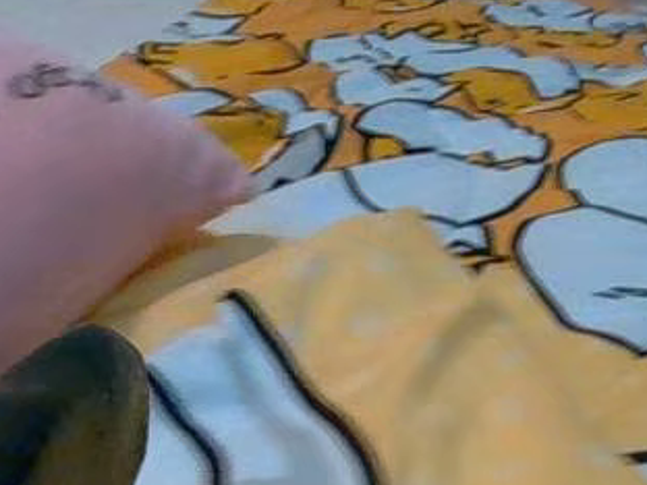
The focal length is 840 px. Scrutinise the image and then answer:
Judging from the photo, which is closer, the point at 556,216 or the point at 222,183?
the point at 222,183

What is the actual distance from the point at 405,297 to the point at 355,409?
5.7 cm

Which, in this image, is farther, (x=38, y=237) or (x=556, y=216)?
(x=556, y=216)

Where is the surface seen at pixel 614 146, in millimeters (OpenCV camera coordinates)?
(207, -68, 596)

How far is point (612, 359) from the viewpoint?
1.165 ft

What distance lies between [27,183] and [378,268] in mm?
123

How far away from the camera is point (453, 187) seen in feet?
1.724

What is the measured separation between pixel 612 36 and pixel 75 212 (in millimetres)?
791

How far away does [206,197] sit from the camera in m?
0.353

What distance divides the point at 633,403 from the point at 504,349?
0.079 metres

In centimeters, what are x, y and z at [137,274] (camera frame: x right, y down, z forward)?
(-7.6, 1.4, 35.0)

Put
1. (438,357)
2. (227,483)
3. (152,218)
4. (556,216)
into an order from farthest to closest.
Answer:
(556,216) → (152,218) → (438,357) → (227,483)

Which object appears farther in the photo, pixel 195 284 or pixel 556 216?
pixel 556 216

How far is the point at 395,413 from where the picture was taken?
0.823 feet

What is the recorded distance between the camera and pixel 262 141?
0.583 m

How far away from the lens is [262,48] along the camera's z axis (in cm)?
80.0

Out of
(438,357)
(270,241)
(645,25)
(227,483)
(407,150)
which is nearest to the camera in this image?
(227,483)

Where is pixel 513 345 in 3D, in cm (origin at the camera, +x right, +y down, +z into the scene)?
(6.4, 3.5, 28.3)

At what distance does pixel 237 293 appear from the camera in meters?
0.300

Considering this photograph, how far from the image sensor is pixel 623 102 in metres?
0.716

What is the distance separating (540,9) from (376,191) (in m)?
0.613

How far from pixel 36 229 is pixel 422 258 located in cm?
13.7

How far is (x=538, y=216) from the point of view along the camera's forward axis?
487mm
